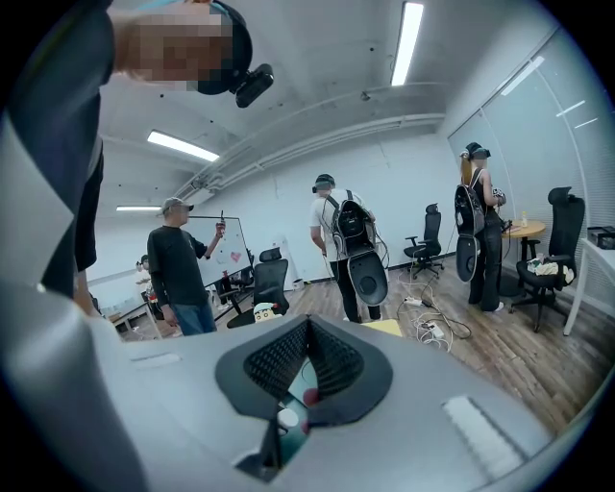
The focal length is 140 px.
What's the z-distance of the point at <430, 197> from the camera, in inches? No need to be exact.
87

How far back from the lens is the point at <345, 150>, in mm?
2551

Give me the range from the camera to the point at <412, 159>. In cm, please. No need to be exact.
220

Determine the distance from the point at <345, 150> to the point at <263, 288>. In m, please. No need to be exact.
2.85

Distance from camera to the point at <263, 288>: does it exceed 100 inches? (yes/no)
no

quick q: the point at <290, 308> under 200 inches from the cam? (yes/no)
yes

